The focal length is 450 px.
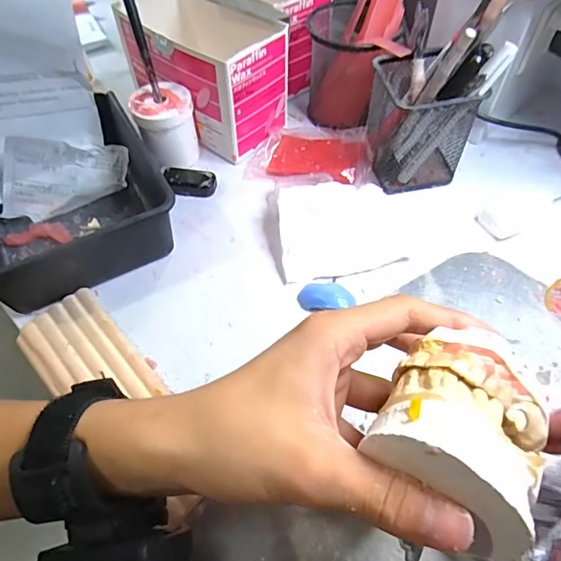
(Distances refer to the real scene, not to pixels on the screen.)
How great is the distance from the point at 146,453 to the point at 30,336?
222 millimetres

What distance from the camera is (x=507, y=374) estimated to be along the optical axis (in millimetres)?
177

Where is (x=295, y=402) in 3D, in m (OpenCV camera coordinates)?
(0.006, 0.048, 0.175)

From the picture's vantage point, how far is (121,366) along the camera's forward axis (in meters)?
0.328

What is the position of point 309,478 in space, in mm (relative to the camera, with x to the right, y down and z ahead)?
(10, 68, 154)

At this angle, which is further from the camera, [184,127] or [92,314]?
[184,127]

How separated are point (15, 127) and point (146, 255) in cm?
17.7

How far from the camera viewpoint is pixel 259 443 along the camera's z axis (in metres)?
0.162

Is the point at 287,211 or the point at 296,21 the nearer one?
the point at 287,211

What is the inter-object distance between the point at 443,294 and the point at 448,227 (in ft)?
0.237

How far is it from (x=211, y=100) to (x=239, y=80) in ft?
0.124

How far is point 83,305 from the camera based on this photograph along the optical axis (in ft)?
1.158

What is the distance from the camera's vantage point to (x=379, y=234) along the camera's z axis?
38.7cm

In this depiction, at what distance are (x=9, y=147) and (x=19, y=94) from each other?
0.163ft

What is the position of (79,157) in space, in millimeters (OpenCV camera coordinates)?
(-185, -113, 411)

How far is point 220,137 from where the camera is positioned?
0.438 m

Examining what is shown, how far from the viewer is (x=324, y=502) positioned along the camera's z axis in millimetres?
153

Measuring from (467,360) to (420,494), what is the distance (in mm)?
53

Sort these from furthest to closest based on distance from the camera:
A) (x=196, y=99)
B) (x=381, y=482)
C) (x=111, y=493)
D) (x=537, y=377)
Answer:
1. (x=196, y=99)
2. (x=537, y=377)
3. (x=111, y=493)
4. (x=381, y=482)

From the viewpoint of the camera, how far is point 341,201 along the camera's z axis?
392 mm

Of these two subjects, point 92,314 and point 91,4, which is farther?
point 91,4

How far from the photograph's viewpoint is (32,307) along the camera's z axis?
14.04 inches

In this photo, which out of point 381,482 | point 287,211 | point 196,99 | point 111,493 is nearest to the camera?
point 381,482
